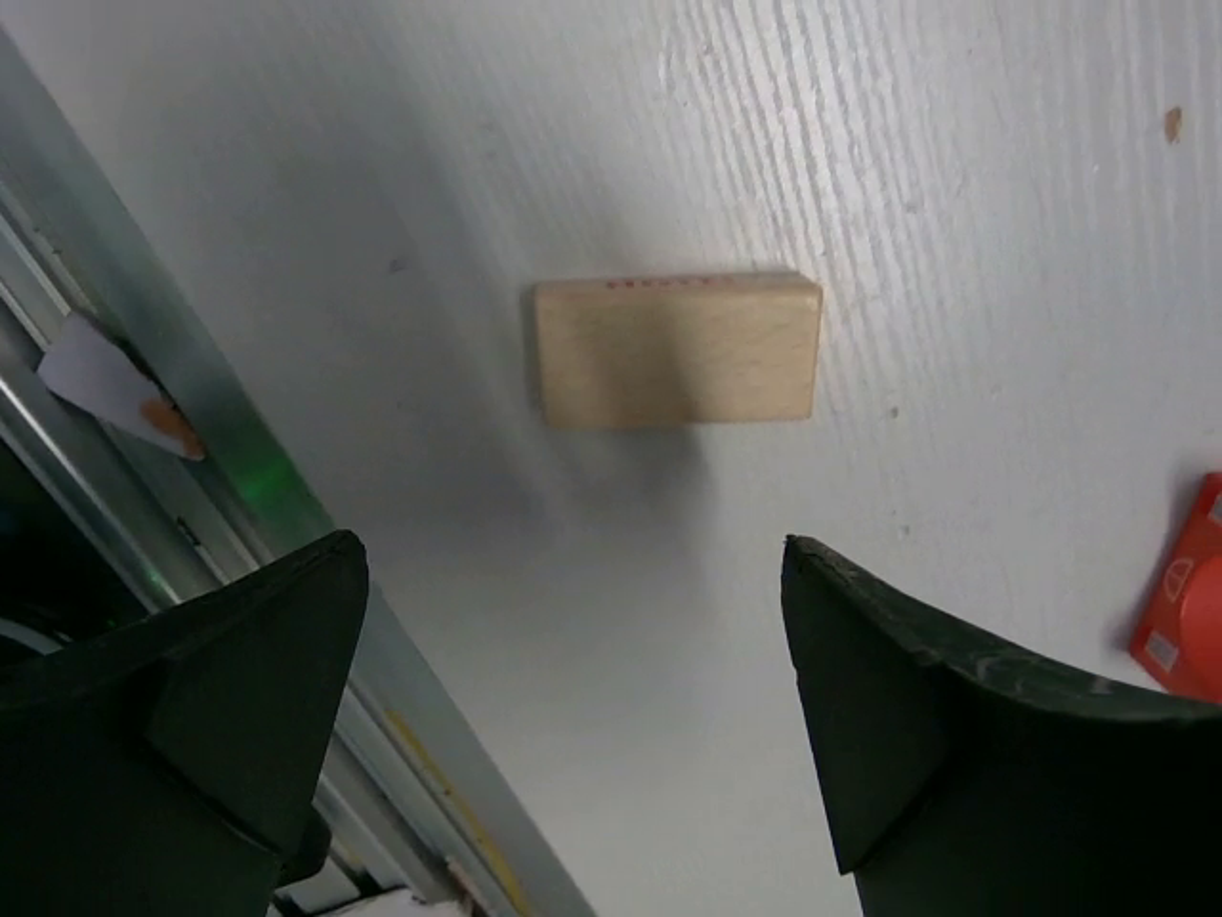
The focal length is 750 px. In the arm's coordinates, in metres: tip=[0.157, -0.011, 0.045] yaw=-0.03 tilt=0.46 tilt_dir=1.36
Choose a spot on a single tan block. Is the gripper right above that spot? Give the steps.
Single tan block: pixel (678, 348)
Spot straight below the gripper: (562, 472)
Offset right in the image ≈ 0.025 m
Offset up in the image ≈ 0.033 m
Image right, in the arm's axes = (cos(yaw), sin(yaw)) = (cos(-0.03), sin(-0.03)) = (1.000, -0.030)
Image up, in the arm's axes = (-sin(yaw), cos(yaw)) = (0.030, 1.000)
Move = offset right × image right + offset up × image up = 0.025 × (1.000, -0.030) + 0.033 × (0.030, 1.000) = (0.026, 0.032) m
Goal = tip + move = (0.157, -0.011) + (0.026, 0.032) = (0.183, 0.021) m
Length of the move = √(0.026² + 0.032²) = 0.041 m
Lined up (within 0.02 m)? 0.041 ≥ 0.02, so no
